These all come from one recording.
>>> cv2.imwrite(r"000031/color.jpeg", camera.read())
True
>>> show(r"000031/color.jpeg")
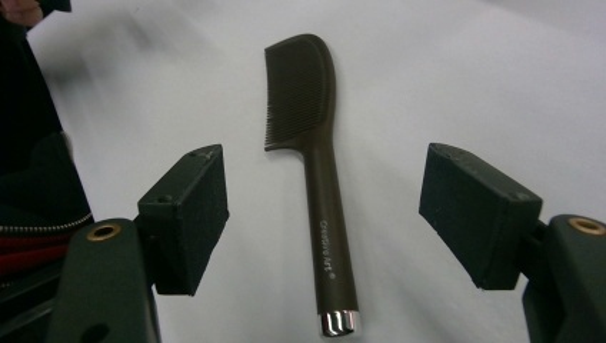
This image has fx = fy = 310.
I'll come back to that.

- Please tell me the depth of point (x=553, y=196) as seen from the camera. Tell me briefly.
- Its depth is about 14.3 cm.
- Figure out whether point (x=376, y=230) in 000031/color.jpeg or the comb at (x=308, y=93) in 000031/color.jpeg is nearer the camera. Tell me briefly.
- That's point (x=376, y=230) in 000031/color.jpeg.
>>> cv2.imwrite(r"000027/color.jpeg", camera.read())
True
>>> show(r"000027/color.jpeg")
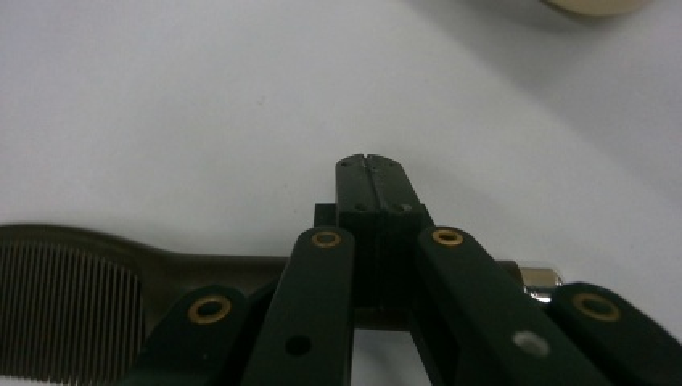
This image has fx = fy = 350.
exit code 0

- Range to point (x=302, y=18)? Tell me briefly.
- 13.6 cm.
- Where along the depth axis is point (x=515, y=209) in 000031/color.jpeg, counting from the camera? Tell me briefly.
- Depth: 6.7 cm.
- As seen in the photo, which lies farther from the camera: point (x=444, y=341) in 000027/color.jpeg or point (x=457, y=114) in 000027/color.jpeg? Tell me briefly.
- I'd go with point (x=457, y=114) in 000027/color.jpeg.
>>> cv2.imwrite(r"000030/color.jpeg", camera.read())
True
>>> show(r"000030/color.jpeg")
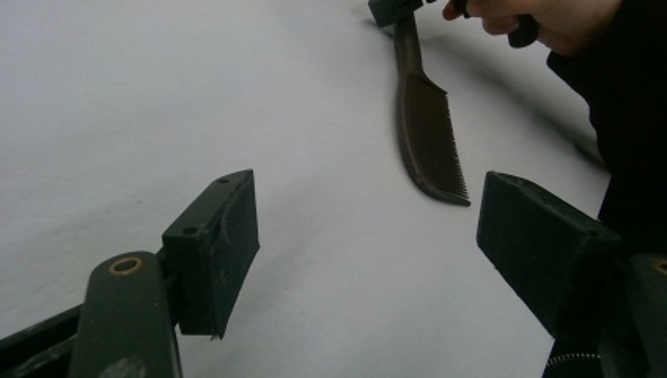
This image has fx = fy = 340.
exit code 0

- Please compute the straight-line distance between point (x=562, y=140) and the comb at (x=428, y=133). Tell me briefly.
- About 18.3 cm, straight-line.
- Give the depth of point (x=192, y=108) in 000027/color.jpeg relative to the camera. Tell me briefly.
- Approximately 13.4 cm.
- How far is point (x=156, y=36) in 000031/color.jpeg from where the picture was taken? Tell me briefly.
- I'd estimate 32.3 cm.
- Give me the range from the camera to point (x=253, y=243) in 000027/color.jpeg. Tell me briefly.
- Around 11.6 cm.
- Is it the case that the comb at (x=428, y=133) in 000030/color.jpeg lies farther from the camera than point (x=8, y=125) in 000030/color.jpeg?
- yep
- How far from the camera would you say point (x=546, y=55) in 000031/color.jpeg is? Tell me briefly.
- That's 17.8 cm.
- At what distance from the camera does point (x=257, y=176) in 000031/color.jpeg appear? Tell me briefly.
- Roughly 20.0 cm.
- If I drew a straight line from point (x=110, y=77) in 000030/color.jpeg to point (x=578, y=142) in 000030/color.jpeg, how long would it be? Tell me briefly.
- I'd say 40.1 cm.
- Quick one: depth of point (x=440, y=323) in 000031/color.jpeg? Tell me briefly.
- Approximately 13.4 cm.
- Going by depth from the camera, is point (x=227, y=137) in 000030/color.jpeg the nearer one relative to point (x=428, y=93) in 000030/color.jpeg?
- yep
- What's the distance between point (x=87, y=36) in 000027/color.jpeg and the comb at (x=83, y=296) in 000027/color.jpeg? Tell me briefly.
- About 11.9 cm.
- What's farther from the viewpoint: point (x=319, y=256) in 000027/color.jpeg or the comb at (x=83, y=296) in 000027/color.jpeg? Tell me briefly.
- The comb at (x=83, y=296) in 000027/color.jpeg.
